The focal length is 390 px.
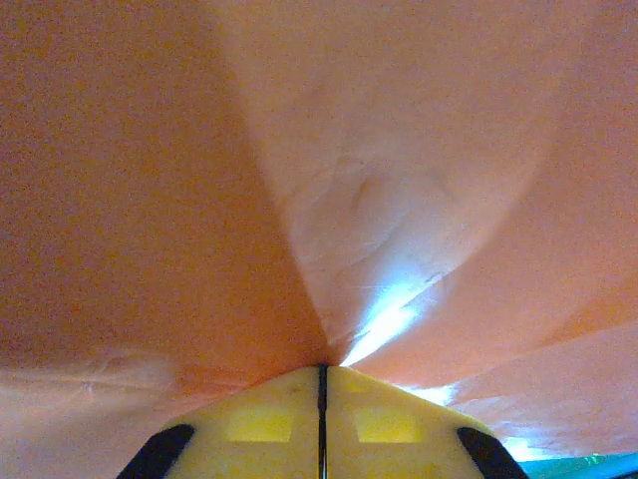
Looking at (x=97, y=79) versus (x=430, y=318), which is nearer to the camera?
(x=97, y=79)

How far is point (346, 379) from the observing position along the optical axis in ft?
0.266

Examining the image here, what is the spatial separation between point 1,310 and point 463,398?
0.150 m

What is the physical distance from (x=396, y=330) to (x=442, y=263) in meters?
0.023

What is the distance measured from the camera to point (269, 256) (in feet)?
0.253

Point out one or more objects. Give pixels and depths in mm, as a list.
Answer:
- paper (399, 180): 72 mm

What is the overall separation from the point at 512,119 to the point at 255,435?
0.239 feet

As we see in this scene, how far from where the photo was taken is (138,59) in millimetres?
49

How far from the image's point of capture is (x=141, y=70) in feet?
0.162

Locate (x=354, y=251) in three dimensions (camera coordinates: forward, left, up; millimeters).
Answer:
(81, -7, -3)

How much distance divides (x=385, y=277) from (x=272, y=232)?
3.0cm

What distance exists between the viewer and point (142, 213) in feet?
0.213

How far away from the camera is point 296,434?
6.3 cm

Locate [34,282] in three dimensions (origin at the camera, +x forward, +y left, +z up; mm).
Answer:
(67, 49, -8)

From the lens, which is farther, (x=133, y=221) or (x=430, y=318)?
(x=430, y=318)

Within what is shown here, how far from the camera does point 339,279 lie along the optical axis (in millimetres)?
85

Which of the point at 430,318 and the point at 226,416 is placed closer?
the point at 226,416

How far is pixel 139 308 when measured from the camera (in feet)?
0.254
